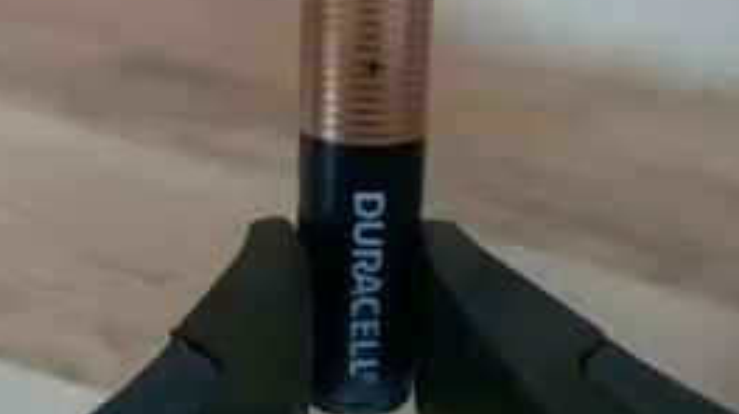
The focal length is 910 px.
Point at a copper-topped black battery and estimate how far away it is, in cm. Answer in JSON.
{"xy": [362, 6], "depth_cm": 9.0}
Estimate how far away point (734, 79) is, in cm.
12.9
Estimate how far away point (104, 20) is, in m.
0.14
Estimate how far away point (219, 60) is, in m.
0.14
